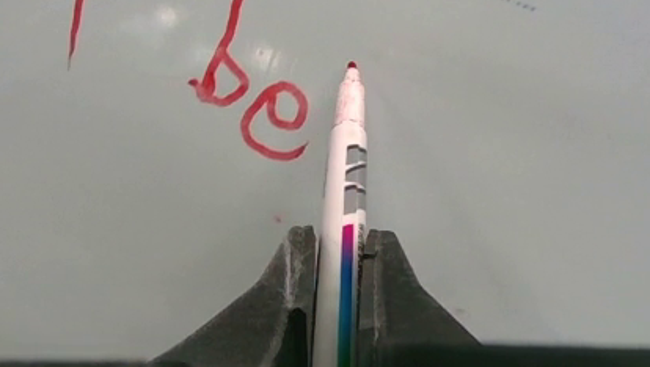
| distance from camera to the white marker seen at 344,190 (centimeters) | 15 |
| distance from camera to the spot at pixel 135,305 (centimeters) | 28 |
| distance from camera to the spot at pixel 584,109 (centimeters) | 19 |
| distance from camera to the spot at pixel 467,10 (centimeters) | 20 |
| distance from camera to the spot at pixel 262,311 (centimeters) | 10 |
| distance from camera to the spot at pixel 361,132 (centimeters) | 17 |
